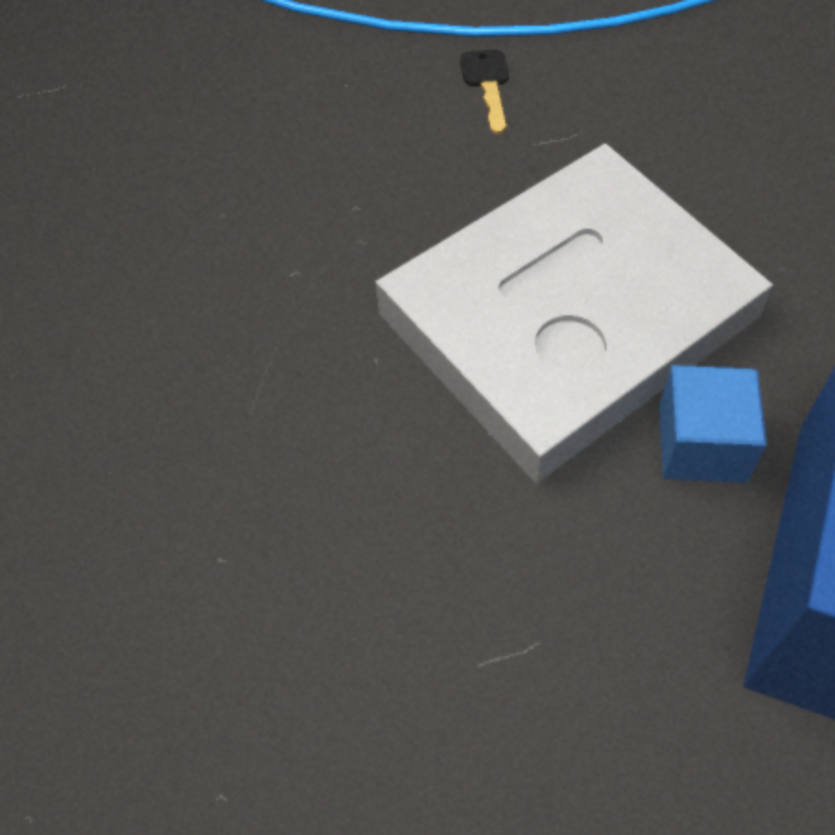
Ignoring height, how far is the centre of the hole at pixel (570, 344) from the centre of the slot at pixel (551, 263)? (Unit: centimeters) 4 cm
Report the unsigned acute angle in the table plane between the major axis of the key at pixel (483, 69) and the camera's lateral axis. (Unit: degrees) 83 deg
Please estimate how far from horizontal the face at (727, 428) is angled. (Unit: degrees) 0 deg
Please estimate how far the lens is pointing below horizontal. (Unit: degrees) 60 deg
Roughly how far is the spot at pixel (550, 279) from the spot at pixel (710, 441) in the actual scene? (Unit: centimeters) 9 cm
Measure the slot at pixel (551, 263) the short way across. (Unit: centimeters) 1 cm
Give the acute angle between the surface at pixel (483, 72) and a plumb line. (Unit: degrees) 89 deg
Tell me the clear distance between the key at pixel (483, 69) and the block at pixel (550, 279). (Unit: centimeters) 5 cm
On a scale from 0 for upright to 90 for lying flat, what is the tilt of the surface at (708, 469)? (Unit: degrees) 0 deg
